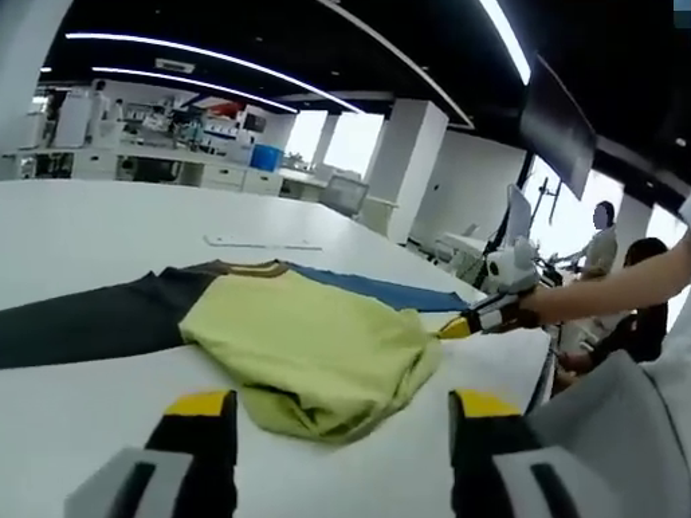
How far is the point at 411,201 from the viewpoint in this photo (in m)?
4.780

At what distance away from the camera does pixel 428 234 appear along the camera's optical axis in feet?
17.749

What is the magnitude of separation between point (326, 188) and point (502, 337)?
2715mm

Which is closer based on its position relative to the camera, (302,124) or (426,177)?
(426,177)

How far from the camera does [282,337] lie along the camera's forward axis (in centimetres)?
31.7

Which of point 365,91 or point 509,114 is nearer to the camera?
point 509,114

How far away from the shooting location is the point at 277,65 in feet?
14.346

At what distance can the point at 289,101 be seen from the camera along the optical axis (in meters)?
5.946

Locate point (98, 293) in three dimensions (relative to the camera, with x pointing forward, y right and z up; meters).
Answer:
(0.252, -0.310, -0.038)

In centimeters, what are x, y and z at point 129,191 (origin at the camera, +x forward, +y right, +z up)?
(68.0, -67.6, 22.5)

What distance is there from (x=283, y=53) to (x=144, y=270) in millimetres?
4978

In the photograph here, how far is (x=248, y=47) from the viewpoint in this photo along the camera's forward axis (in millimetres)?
3629

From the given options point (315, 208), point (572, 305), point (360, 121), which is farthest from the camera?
point (360, 121)

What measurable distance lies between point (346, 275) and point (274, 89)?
22.410 ft

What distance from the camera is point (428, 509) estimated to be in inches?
6.03

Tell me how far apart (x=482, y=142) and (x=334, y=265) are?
211.45 inches

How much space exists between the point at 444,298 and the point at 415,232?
5.092 meters

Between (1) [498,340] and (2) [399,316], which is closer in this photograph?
(2) [399,316]

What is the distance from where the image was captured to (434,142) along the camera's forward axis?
4.551 metres

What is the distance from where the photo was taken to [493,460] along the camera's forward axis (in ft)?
0.189

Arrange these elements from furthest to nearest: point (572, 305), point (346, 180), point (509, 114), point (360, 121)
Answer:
point (360, 121)
point (509, 114)
point (346, 180)
point (572, 305)

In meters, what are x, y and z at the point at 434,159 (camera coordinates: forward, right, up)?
(4.728, 1.602, 1.820)

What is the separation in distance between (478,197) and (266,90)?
536.0cm
